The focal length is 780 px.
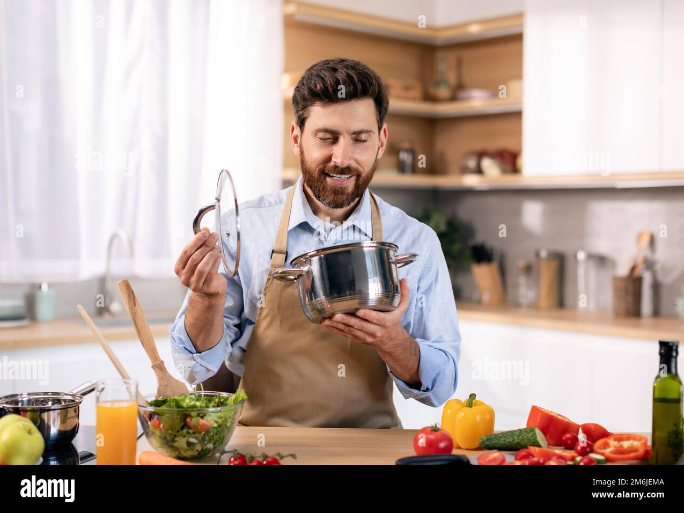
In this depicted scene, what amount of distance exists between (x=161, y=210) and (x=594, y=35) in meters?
2.18

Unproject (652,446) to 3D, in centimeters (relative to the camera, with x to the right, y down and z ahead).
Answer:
(57, 35, 144)

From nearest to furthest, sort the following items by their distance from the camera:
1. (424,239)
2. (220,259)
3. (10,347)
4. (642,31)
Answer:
(220,259)
(424,239)
(10,347)
(642,31)

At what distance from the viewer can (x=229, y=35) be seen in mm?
3727

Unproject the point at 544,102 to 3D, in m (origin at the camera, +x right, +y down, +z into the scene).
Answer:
(0.99, -0.76, 3.86)

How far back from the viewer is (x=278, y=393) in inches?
74.2

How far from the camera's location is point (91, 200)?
3.49m

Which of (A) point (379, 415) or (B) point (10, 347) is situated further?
(B) point (10, 347)

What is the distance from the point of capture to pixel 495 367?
3.74 meters

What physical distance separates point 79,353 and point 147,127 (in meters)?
1.10

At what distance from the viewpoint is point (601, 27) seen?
3.63 meters

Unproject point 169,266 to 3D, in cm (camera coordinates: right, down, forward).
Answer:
(-81, 5, 367)

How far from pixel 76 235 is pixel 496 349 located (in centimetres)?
201

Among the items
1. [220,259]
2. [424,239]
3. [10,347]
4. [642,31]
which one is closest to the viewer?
[220,259]

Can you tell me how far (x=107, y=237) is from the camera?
3518mm

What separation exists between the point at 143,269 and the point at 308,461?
7.74 ft

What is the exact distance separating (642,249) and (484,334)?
89 cm

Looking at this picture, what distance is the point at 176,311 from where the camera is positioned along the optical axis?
3836 millimetres

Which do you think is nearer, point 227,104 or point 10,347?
point 10,347

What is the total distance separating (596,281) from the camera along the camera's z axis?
4050mm

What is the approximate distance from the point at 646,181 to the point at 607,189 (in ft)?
1.53

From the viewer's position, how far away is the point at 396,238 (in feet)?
6.82
